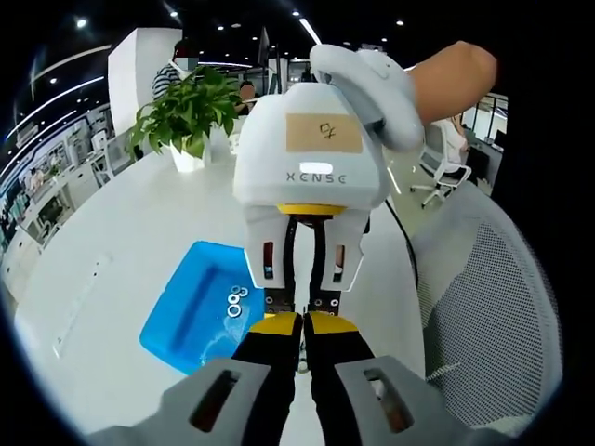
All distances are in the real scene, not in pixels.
Measured point to point, the point at (199,87) and the point at (428,275) are 698 mm apart.
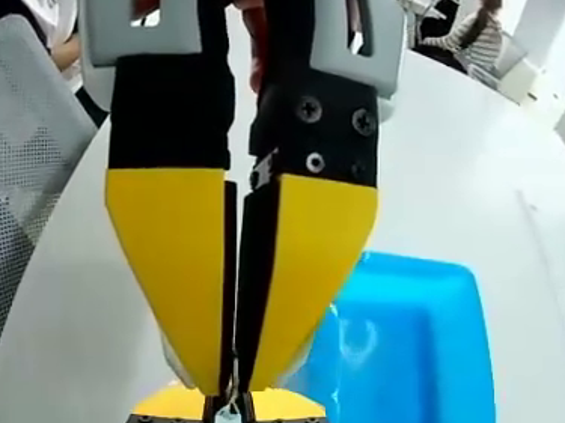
Measured point to point, the point at (186,321) and the point at (384,149) are 345 mm apart.
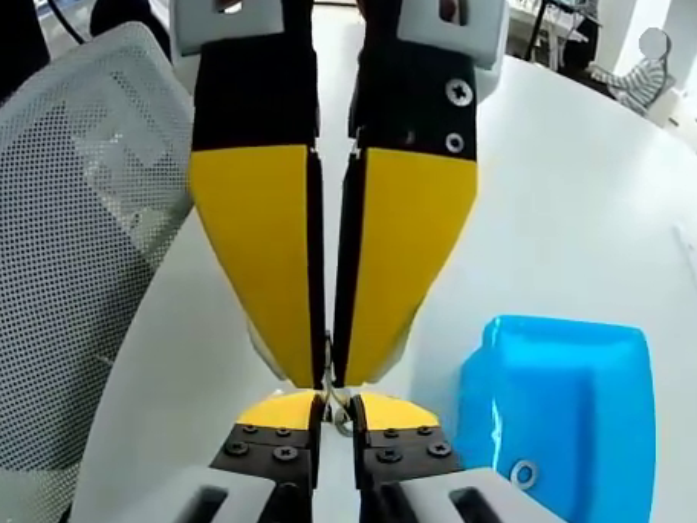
Measured point to point, the point at (78,372) and the point at (97,144) are 167 mm apart.
